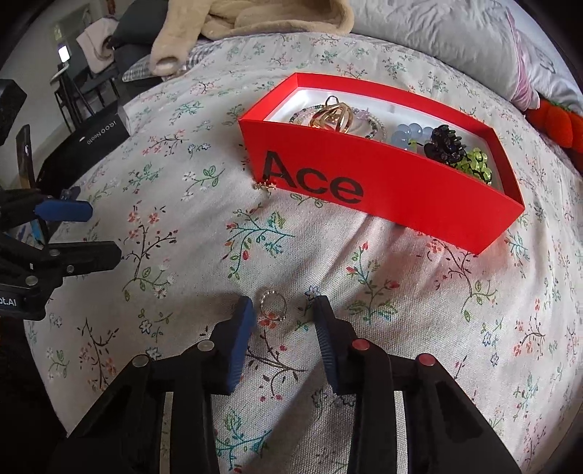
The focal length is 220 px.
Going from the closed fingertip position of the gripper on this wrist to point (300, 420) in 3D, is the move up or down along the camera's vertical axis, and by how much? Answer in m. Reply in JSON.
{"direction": "down", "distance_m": 0.047}

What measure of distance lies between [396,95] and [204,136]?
180 mm

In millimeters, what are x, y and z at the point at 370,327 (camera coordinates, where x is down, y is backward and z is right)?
(43, -107, 45)

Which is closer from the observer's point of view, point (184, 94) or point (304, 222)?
point (304, 222)

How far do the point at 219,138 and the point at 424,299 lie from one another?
211 millimetres

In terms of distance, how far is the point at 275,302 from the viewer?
120 mm

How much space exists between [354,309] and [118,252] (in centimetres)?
14.7

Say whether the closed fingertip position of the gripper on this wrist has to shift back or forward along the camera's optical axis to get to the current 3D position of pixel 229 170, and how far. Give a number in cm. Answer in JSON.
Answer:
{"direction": "forward", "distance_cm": 4.1}

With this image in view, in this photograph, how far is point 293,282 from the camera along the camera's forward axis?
0.410ft

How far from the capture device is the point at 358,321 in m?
0.111

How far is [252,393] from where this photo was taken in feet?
0.302

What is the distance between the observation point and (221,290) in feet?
0.403

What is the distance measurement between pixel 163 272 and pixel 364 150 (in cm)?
13.9

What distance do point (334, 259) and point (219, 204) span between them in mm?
89

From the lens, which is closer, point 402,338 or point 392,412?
point 392,412

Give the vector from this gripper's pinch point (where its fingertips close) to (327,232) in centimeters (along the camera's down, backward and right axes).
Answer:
(-4.5, -1.1, 2.6)

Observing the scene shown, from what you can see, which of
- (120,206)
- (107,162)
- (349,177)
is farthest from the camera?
(107,162)

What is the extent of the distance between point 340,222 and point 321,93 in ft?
0.381

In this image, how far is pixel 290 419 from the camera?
0.276 ft

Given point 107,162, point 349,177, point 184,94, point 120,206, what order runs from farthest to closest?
1. point 184,94
2. point 107,162
3. point 120,206
4. point 349,177

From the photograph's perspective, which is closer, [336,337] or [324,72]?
[336,337]

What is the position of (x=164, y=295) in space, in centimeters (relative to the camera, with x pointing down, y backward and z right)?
(3.0, -12.1, -7.4)

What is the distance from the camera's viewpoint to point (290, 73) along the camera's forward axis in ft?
0.958

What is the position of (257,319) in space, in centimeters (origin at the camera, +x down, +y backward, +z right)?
(3.9, -11.5, -1.5)

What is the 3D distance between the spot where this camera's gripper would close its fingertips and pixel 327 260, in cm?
3.7

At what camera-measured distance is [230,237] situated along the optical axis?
0.461 ft

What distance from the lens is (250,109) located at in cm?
12.4
